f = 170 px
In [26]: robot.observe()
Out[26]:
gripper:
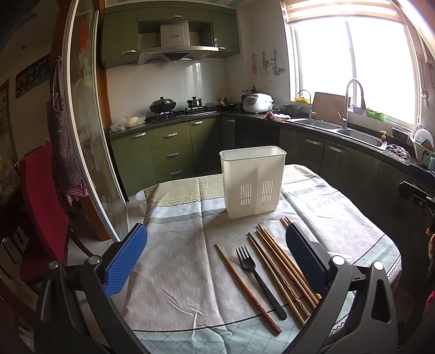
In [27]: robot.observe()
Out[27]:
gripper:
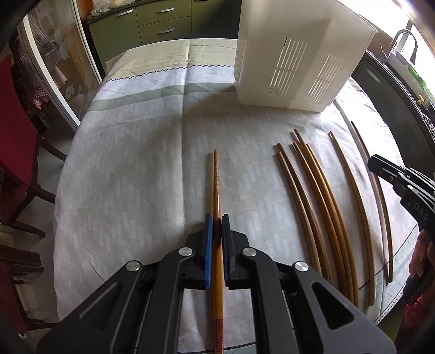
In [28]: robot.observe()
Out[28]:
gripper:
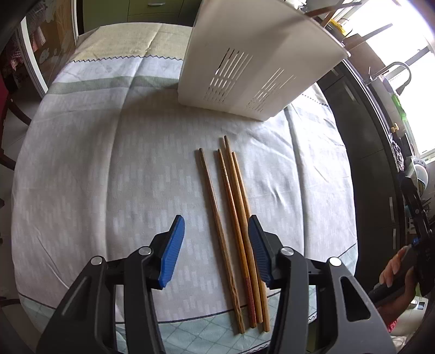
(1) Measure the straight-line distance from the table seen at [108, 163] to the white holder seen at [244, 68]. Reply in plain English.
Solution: Around 6.4 in.
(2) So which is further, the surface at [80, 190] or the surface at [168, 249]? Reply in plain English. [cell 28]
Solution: The surface at [80, 190], it's more distant.
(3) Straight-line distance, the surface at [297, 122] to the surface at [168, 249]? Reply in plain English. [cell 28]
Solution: About 11.0 in, straight-line.
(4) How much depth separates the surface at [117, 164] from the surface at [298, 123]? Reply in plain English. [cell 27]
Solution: Approximately 1.3 in.
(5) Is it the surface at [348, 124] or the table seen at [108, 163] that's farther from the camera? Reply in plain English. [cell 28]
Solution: Farther: the surface at [348, 124]
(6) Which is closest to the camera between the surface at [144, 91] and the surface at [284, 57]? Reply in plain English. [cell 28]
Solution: The closer one is the surface at [284, 57].
